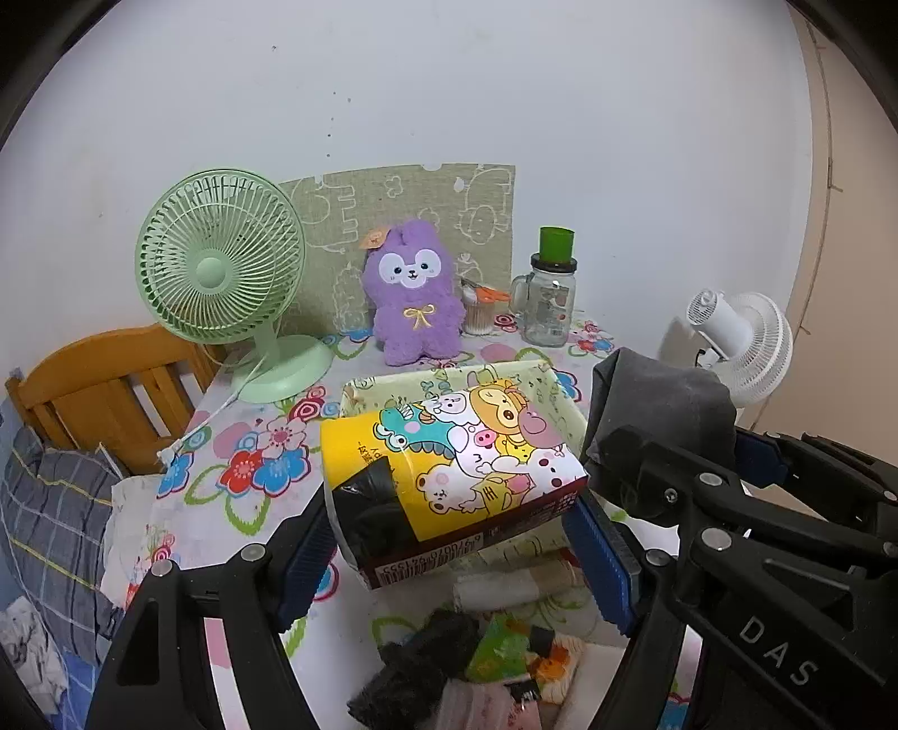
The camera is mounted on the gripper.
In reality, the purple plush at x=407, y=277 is 12.1 cm wide.
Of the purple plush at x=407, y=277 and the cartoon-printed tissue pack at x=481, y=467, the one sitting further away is the purple plush.
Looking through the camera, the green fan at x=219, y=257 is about 27.9 cm away.
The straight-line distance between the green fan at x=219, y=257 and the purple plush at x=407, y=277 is 26.3 cm.
